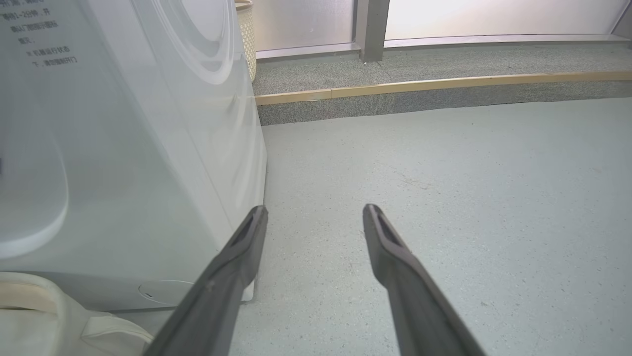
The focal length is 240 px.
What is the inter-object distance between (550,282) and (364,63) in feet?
3.021

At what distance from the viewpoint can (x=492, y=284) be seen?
0.453m

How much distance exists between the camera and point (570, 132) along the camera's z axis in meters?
0.808

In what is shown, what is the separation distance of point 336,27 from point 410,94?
0.426 m

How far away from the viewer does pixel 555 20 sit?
103.6cm

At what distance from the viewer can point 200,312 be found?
6.0 cm

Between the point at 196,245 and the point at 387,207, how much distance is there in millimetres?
456

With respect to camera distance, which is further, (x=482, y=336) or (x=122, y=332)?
(x=482, y=336)

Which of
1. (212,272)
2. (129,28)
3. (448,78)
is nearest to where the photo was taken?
(212,272)

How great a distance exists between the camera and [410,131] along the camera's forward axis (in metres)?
0.864

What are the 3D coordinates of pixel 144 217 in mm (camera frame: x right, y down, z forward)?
(-173, 42, 247)

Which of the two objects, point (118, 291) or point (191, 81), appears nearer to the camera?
point (191, 81)

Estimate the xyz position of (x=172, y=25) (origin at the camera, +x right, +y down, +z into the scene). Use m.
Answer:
(-0.132, -0.142, 0.222)

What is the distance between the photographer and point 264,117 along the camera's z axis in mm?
900

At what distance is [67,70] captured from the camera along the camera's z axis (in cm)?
15.0

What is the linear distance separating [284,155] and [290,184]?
13.9 centimetres

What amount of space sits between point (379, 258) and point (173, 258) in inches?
12.06

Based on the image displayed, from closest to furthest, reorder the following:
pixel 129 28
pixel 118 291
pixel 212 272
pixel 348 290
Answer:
pixel 212 272
pixel 129 28
pixel 118 291
pixel 348 290

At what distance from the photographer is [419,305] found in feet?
0.207

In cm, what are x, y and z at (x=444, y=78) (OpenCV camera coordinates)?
(49.3, -36.8, 89.3)

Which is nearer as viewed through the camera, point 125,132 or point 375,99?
point 125,132

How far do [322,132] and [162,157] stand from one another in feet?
2.335

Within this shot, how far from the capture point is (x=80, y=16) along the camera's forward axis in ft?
0.435
